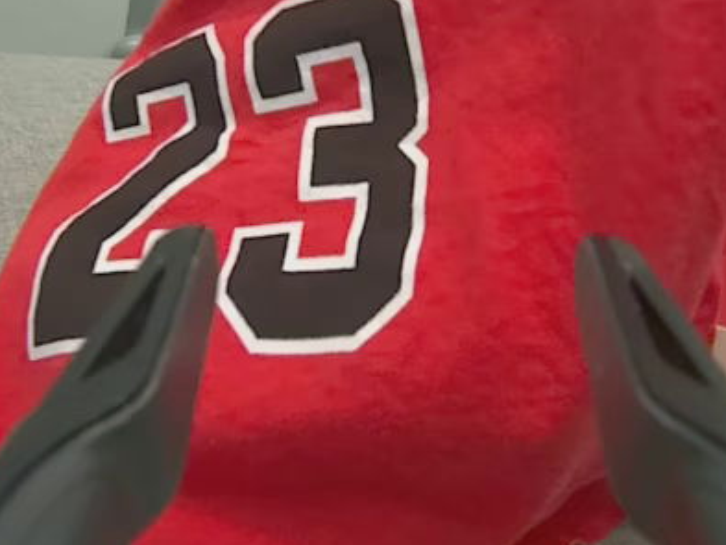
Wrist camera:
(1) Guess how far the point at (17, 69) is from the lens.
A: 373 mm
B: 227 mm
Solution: A
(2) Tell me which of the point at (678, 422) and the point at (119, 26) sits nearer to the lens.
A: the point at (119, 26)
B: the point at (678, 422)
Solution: B
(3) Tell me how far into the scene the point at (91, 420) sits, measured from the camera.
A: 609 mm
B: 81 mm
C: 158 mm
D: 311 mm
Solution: B
